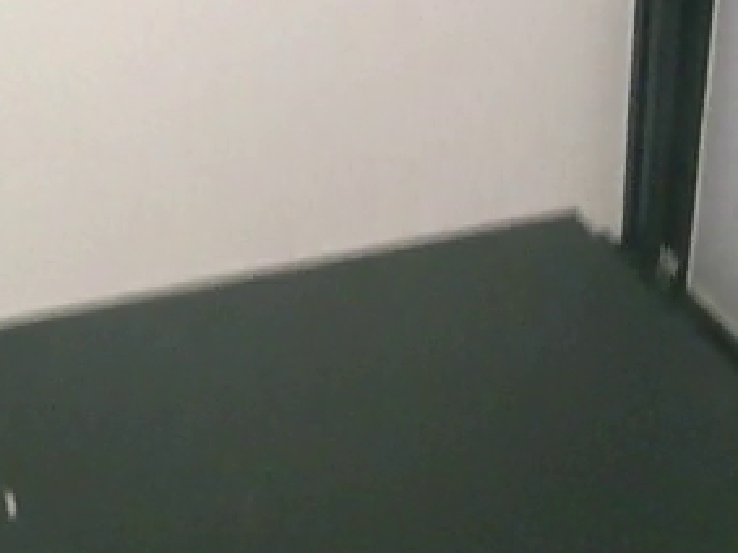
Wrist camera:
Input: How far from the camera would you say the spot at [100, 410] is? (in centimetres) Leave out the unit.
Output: 46.1
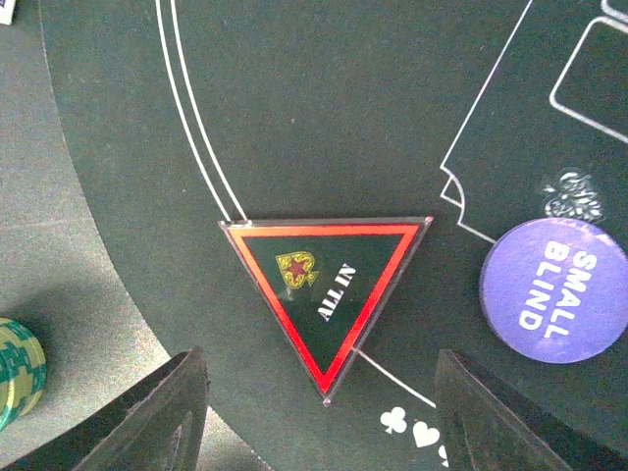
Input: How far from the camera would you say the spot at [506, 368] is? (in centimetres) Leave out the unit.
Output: 12.7
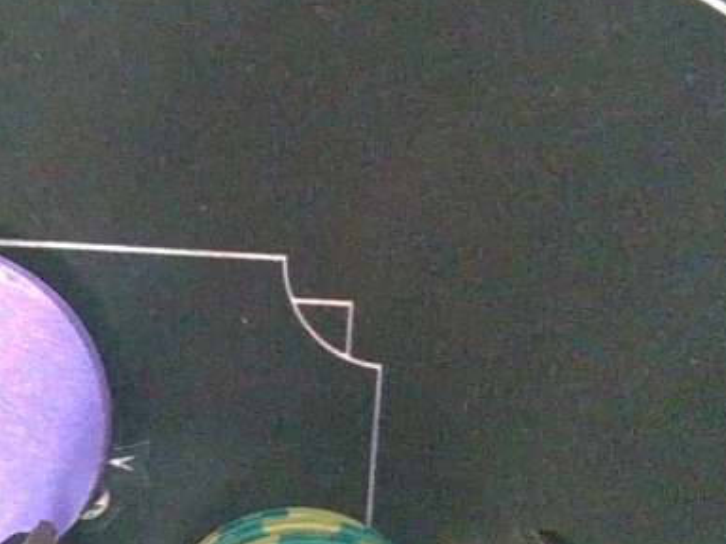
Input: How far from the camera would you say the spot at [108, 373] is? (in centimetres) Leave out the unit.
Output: 9.6
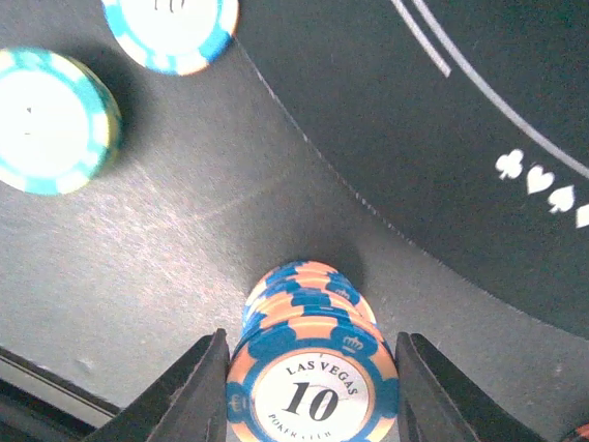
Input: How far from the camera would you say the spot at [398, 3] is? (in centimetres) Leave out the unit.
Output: 11.8
